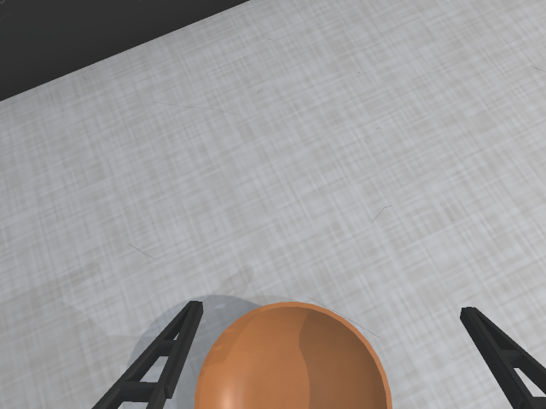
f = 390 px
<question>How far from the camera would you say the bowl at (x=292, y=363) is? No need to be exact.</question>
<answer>0.26 metres</answer>
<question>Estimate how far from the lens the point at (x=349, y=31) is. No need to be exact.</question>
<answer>0.34 metres</answer>
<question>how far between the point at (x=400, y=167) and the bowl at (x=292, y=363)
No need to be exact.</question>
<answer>0.16 metres</answer>
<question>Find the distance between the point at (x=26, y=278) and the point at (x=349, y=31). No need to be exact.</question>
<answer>0.33 metres</answer>
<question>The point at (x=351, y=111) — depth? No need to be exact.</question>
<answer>0.32 metres</answer>
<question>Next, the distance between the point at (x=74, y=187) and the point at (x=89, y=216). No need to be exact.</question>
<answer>0.03 metres</answer>
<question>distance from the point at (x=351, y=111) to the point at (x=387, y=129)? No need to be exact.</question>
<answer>0.03 metres</answer>
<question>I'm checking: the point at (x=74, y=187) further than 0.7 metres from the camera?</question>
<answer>nope</answer>
